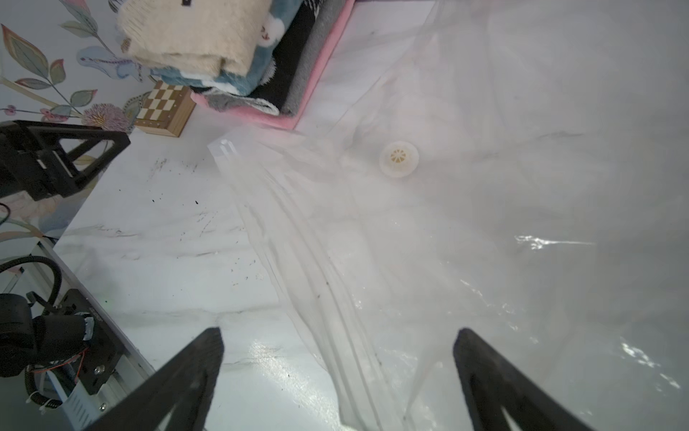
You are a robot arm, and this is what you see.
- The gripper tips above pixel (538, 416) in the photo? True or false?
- true
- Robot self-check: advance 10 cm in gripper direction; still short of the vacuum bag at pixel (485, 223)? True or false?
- true
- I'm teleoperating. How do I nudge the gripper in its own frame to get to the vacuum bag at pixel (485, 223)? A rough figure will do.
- right 0.17 m, then down 0.05 m, then forward 0.18 m
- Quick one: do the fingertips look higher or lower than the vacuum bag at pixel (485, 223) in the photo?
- lower
